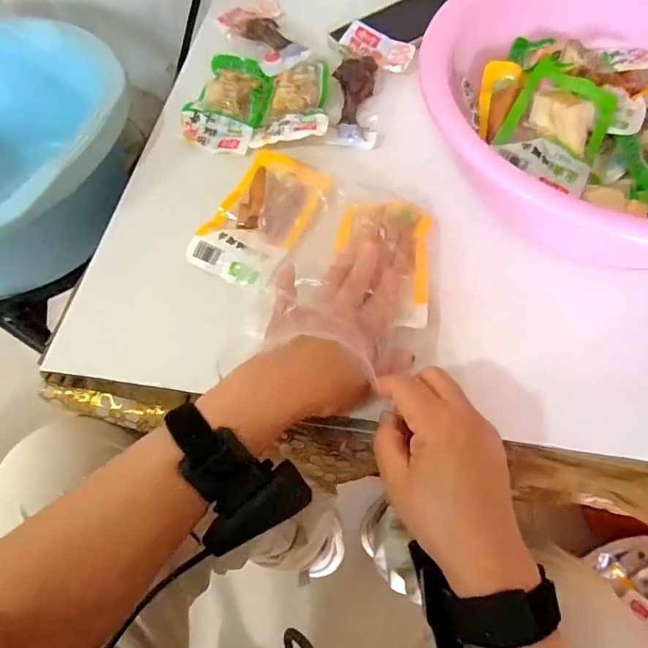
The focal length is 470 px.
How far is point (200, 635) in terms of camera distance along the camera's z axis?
2.344 feet

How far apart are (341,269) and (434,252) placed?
9.1 centimetres

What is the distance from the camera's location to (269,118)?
48.6 centimetres

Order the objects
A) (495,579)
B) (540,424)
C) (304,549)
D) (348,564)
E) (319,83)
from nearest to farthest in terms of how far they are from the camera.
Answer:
1. (495,579)
2. (540,424)
3. (319,83)
4. (304,549)
5. (348,564)

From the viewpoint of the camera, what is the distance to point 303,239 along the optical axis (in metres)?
0.419

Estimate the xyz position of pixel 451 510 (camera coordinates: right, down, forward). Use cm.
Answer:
(6.9, 10.2, 25.8)

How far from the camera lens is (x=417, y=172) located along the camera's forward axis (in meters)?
0.470

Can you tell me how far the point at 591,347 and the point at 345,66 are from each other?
0.374 metres

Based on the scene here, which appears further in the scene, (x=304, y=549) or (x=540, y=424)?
(x=304, y=549)

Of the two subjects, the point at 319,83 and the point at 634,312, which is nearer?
the point at 634,312

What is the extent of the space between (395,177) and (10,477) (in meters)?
0.425

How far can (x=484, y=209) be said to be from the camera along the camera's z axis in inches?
17.22

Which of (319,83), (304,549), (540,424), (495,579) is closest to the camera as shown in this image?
(495,579)

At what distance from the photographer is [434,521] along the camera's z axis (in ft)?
0.857

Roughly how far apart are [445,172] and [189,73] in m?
0.316

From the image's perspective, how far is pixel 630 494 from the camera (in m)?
0.332

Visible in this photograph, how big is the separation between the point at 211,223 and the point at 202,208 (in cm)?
1.8

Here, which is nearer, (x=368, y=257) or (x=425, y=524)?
(x=425, y=524)

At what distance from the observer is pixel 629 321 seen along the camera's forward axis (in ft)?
1.240

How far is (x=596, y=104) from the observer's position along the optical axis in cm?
41.4

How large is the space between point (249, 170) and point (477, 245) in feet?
0.744

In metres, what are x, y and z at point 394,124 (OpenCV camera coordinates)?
(0.073, -0.206, 0.490)

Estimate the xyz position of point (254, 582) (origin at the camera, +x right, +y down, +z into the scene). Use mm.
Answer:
(-109, 407, 748)
